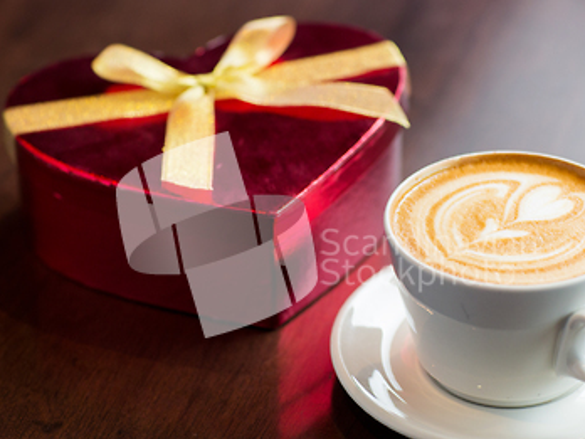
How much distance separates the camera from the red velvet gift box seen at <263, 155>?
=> 60.9 centimetres.
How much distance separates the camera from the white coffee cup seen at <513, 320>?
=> 49.6 centimetres.
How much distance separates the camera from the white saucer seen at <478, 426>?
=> 51.8 centimetres.
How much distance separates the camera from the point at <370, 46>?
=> 70.5 centimetres.
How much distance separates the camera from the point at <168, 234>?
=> 59.0 centimetres.
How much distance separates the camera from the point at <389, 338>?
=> 57.0 centimetres.
